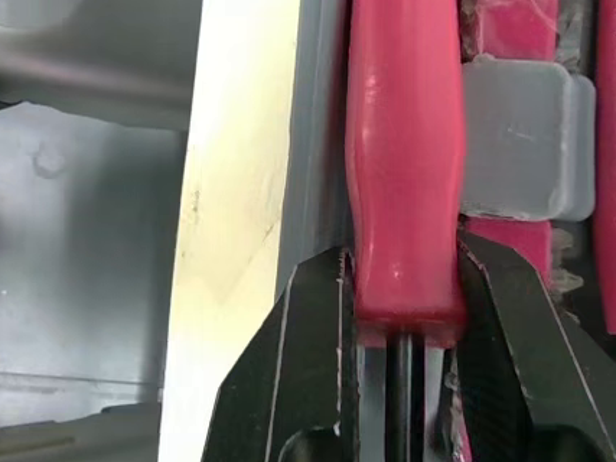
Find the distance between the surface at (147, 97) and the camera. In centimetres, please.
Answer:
25.4
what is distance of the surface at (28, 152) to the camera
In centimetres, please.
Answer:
80.3
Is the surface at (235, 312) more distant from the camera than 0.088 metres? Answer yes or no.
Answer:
Yes.
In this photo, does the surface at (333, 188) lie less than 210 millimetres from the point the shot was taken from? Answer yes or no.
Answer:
Yes.
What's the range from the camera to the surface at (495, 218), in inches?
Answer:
3.9
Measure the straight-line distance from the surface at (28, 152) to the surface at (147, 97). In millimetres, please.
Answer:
636
